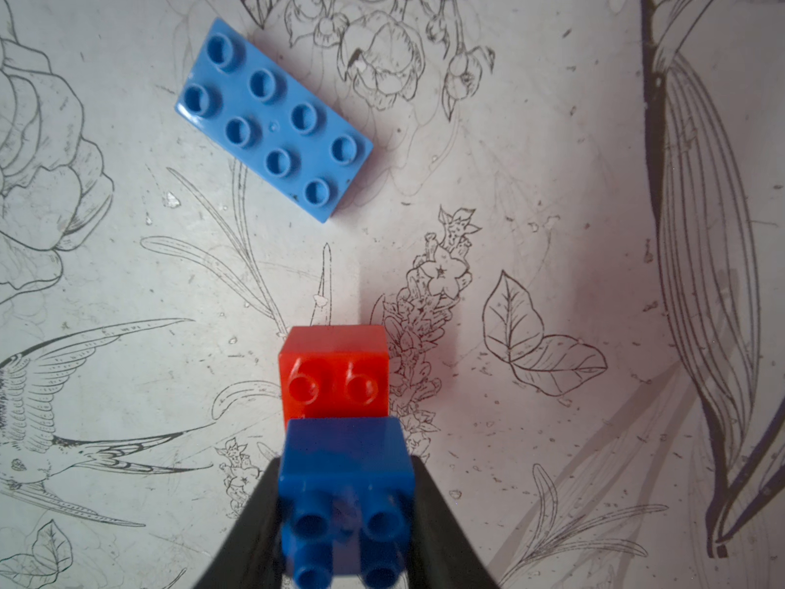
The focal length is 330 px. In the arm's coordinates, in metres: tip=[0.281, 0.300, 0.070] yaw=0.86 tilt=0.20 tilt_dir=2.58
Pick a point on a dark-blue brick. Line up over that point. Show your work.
Dark-blue brick: pixel (345, 469)
Where the gripper would land: (346, 477)
Error right in the picture ~ 0.000 m
Error up in the picture ~ 0.016 m
Picture right, in the arm's axes = (cos(yaw), sin(yaw)) = (cos(0.86), sin(0.86)) = (0.652, 0.758)
Picture up, in the arm's axes = (-sin(yaw), cos(yaw)) = (-0.758, 0.652)
Move = error right * picture right + error up * picture up = 0.000 * (0.652, 0.758) + 0.016 * (-0.758, 0.652) = (-0.012, 0.010) m
Target = tip + move = (0.281, 0.300) + (-0.012, 0.010) = (0.269, 0.310) m
Distance to move = sqrt((-0.012)**2 + 0.010**2) = 0.016 m
Lined up before moving (within 0.02 m)? 0.016 < 0.02, so yes
